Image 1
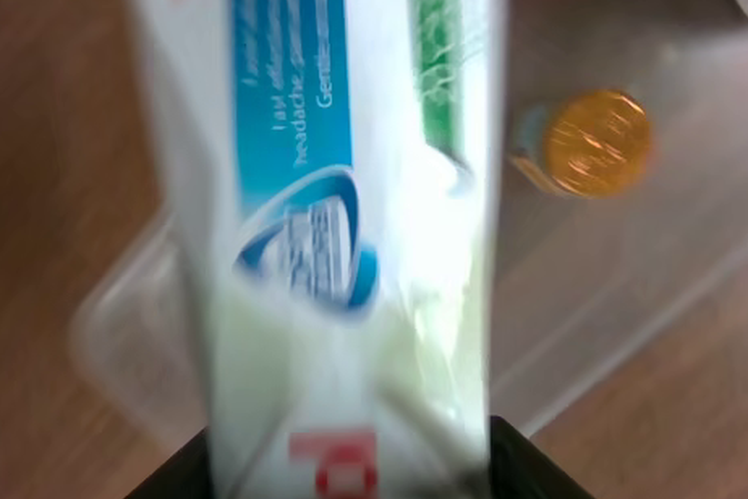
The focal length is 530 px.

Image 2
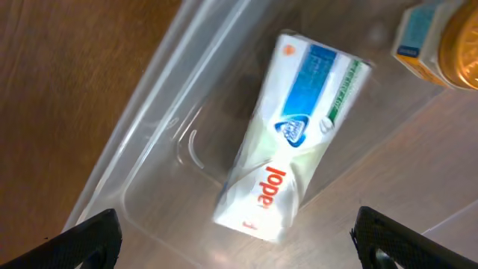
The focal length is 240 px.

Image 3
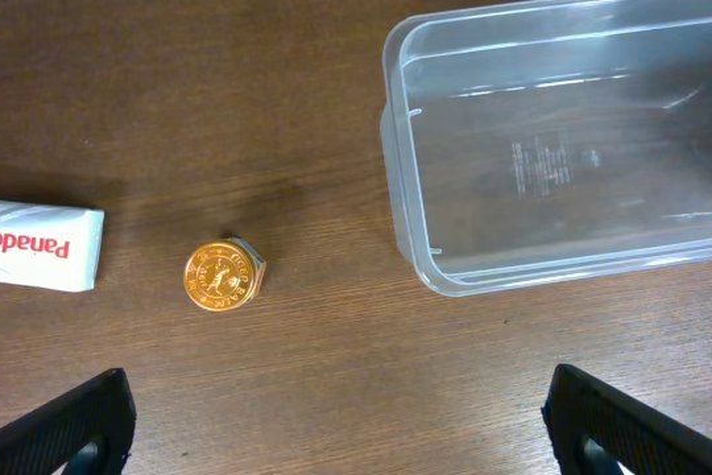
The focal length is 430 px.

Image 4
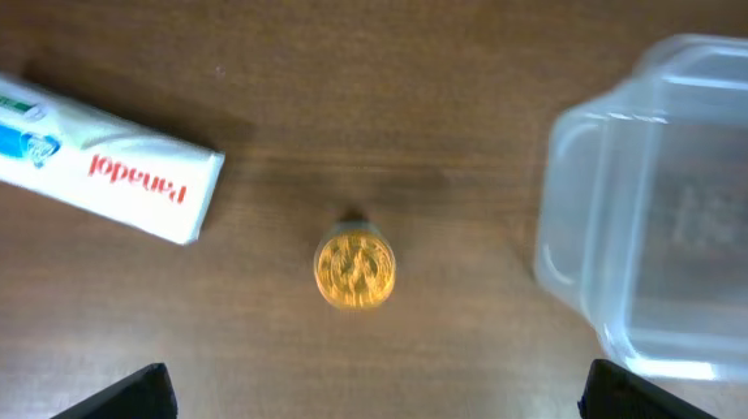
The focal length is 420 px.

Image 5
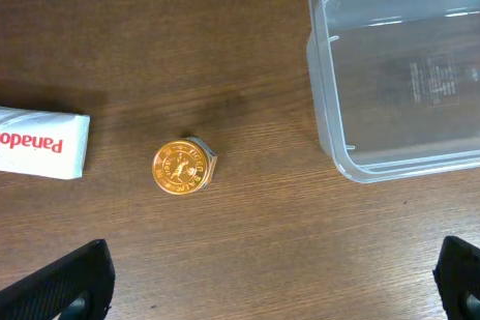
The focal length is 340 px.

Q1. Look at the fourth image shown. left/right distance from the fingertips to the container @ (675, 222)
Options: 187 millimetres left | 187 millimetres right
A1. 187 millimetres right

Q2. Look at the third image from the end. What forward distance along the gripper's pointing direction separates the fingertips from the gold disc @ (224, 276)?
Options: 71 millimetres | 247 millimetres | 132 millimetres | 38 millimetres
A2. 132 millimetres

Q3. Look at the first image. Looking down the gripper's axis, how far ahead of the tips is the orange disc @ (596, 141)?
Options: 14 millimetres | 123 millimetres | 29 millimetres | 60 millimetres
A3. 123 millimetres

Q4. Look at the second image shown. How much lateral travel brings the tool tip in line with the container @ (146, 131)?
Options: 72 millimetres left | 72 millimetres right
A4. 72 millimetres left

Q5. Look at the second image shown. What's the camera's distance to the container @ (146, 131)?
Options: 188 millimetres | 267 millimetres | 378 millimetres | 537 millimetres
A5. 188 millimetres

